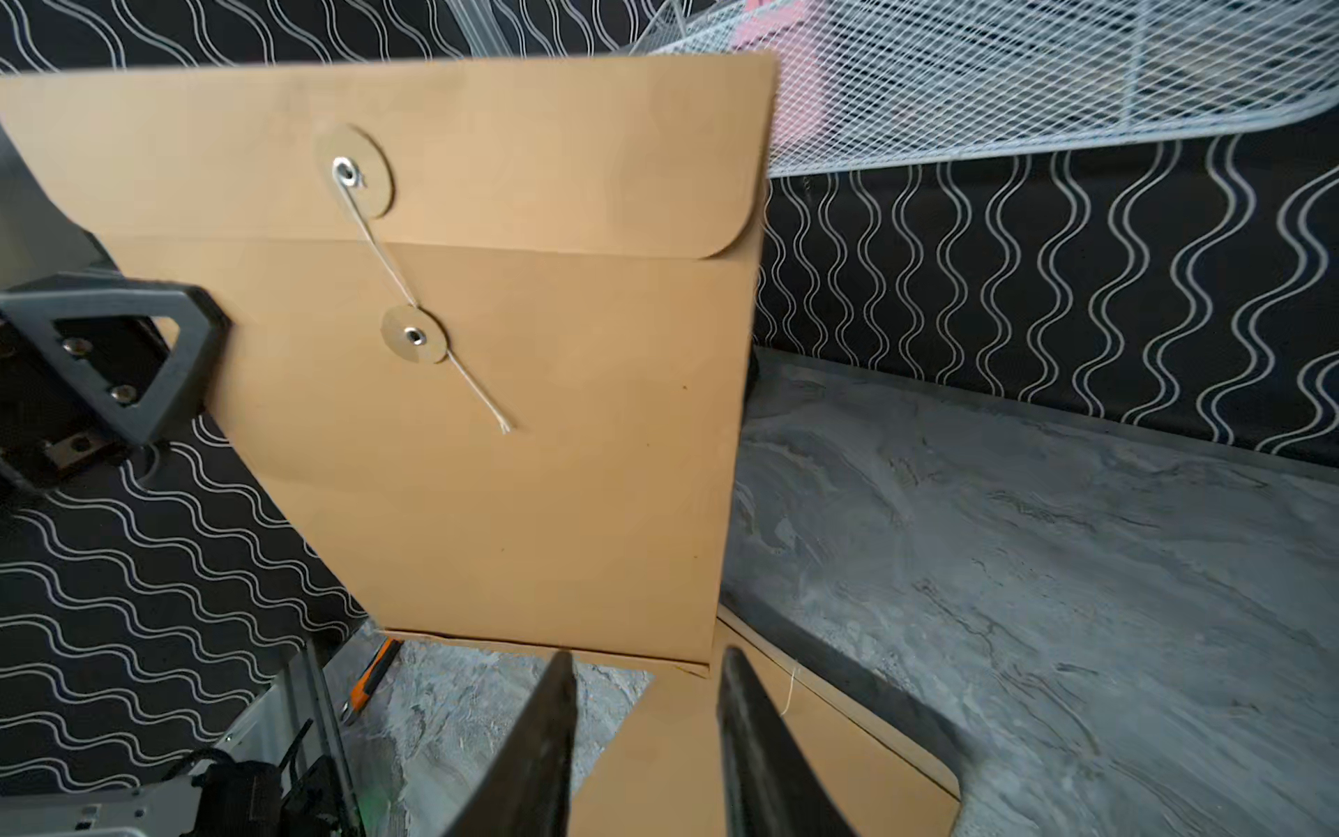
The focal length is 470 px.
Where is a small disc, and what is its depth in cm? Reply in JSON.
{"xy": [411, 333], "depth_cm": 16.5}
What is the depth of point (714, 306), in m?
0.142
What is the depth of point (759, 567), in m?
0.496
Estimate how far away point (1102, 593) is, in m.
0.364
